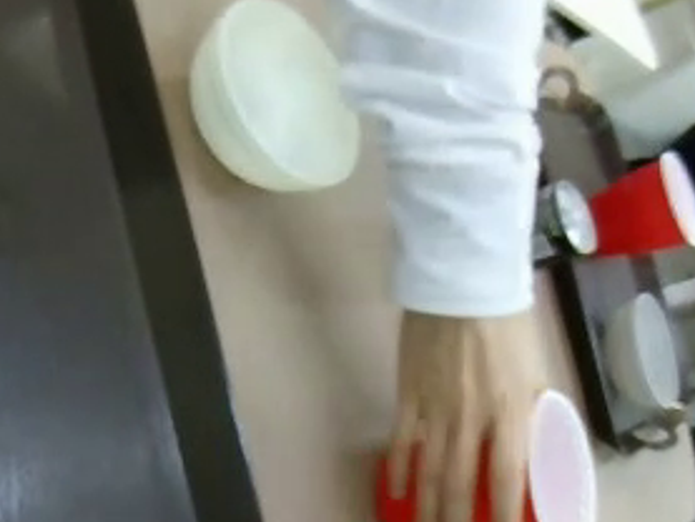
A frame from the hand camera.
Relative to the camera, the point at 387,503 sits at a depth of 20.2 inches.
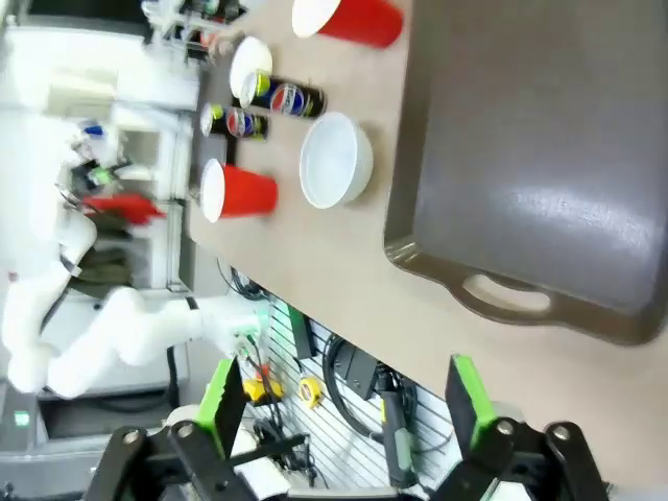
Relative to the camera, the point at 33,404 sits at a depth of 118.4 inches.
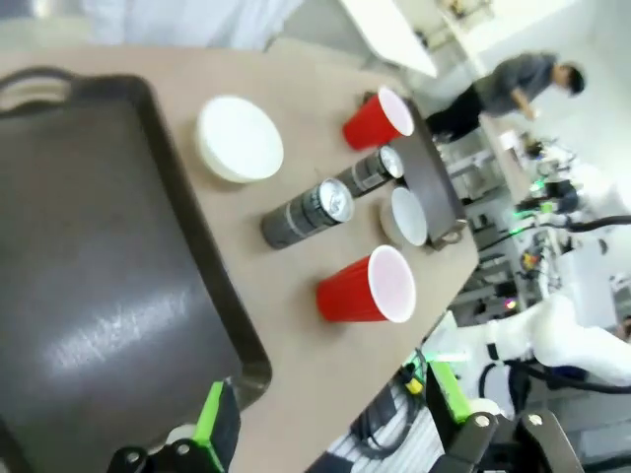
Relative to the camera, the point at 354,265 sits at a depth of 16.9 inches.
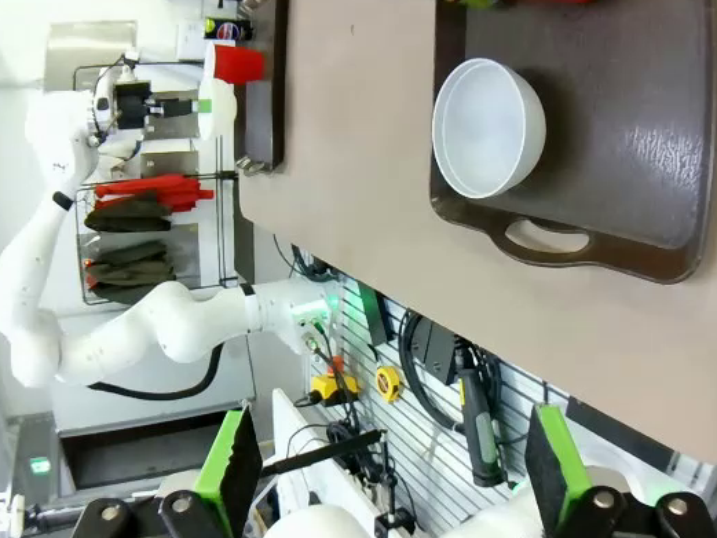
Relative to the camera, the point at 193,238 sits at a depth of 149.6 inches.
